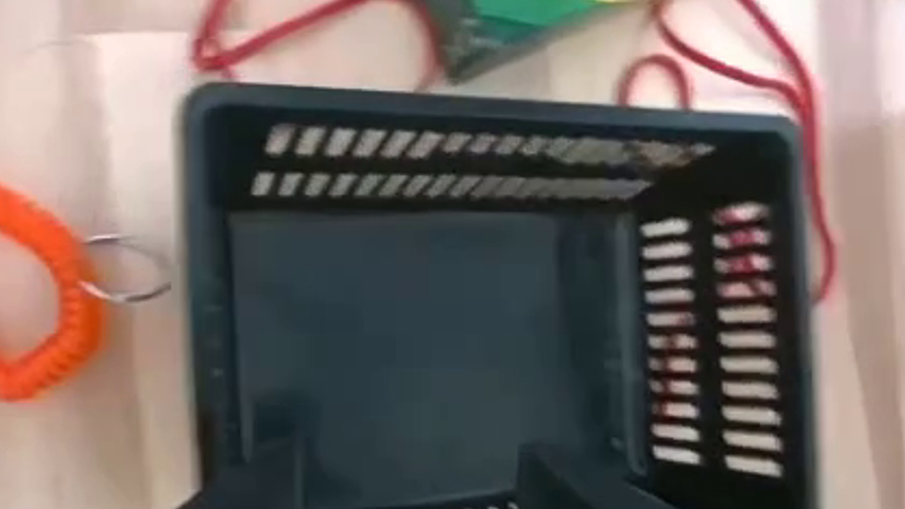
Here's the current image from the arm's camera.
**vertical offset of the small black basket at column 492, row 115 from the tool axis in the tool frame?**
up by 0.050 m

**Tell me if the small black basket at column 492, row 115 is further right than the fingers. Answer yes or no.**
yes

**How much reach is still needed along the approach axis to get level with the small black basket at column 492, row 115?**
~0.059 m

